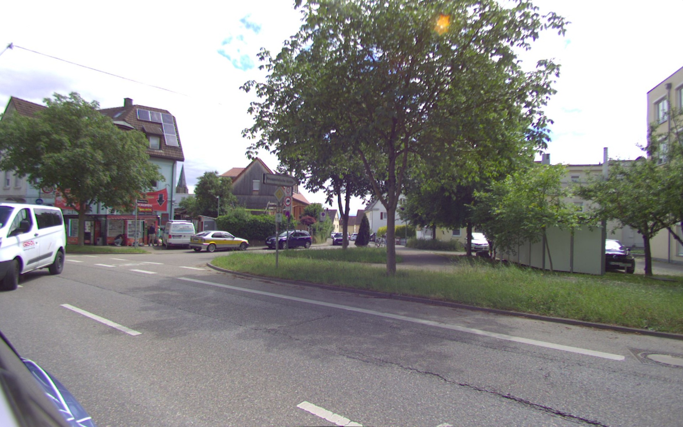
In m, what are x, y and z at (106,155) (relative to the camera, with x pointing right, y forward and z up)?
(-13.62, 21.09, 3.28)

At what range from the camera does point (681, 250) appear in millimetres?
22849

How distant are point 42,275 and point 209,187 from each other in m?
19.1

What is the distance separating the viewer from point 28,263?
8.95 m

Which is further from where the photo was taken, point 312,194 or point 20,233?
point 312,194

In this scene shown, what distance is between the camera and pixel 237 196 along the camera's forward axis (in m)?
38.7

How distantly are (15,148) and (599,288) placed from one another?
88.5 feet

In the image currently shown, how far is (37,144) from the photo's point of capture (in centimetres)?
2041

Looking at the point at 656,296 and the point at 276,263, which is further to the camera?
the point at 276,263

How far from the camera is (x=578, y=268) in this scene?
549 inches

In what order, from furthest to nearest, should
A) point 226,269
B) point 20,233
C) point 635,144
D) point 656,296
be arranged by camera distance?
point 635,144
point 226,269
point 20,233
point 656,296

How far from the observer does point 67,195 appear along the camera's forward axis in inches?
953

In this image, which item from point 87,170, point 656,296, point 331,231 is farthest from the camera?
point 331,231

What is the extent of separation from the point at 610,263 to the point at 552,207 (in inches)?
154

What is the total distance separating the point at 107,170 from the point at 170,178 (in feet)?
32.6

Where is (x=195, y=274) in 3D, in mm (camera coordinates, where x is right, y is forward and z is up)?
(-4717, 11936, -2040)

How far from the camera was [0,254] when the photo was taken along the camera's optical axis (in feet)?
26.1

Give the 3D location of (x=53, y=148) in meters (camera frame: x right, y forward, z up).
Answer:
(-15.89, 19.95, 3.46)

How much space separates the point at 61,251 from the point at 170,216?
21270 millimetres

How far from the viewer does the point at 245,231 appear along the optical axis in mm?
28343

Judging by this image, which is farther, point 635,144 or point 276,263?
point 635,144

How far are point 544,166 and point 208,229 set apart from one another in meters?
23.4

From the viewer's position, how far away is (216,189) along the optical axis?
3030cm
